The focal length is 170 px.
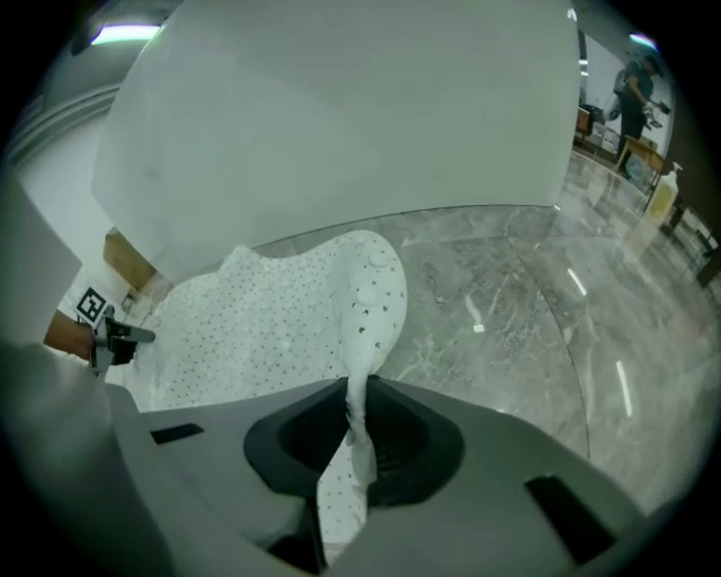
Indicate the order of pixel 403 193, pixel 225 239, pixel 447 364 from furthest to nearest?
pixel 225 239 → pixel 403 193 → pixel 447 364

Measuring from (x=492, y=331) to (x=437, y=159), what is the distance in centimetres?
32.4

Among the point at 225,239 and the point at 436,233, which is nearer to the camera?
the point at 436,233

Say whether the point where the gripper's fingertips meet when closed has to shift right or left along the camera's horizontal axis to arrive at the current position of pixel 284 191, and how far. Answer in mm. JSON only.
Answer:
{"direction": "left", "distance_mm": 165}

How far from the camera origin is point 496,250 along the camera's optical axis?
0.719 ft

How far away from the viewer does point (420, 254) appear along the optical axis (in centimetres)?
25.0

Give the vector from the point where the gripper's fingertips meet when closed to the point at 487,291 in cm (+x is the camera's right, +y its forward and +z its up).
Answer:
(16.4, 7.9, 5.3)

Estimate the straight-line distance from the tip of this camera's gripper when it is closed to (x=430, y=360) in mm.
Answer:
93

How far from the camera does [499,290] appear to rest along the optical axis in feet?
0.596

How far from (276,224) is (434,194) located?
38.5 cm

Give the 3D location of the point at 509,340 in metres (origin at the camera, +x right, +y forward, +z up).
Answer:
(0.158, 0.144, -0.052)

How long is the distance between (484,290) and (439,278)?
0.196 feet

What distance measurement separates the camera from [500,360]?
137mm

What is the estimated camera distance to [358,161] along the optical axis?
0.286 metres

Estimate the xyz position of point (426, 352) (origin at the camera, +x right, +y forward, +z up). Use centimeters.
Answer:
(6.7, 16.4, -6.2)

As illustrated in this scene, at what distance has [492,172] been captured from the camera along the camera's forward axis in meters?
0.267

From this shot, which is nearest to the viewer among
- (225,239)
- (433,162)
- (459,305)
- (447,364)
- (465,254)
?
(447,364)

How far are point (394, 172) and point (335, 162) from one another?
0.120 m

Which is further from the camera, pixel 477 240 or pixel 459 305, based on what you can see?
pixel 477 240

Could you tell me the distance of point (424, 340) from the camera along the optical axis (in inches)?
6.75

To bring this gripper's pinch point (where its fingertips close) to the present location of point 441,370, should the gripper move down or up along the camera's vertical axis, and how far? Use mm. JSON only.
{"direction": "down", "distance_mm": 24}

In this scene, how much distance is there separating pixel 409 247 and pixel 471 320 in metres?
0.148

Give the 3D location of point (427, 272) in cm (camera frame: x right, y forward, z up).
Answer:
(9.1, 22.6, 2.7)

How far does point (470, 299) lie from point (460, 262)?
2.54 inches

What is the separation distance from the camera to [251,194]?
33.1 centimetres

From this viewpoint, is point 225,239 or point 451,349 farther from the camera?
point 225,239

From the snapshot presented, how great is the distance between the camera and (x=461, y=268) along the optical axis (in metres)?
0.215
